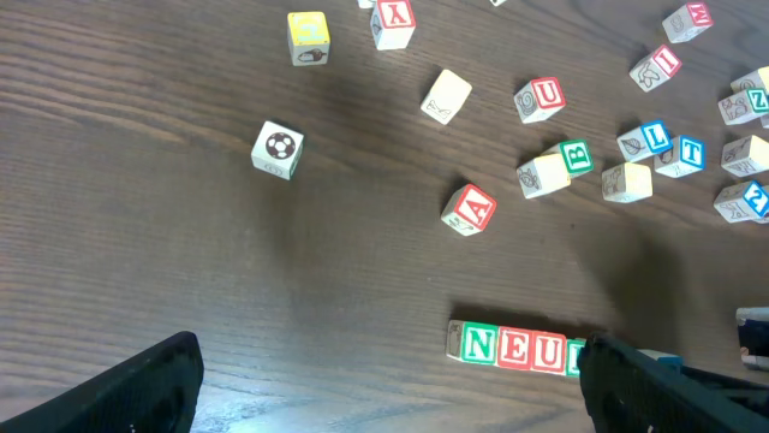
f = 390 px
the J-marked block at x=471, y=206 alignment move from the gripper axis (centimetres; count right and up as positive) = 6.9, -5.9
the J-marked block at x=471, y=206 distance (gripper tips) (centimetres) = 23.6
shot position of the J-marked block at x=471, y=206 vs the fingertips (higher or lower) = higher
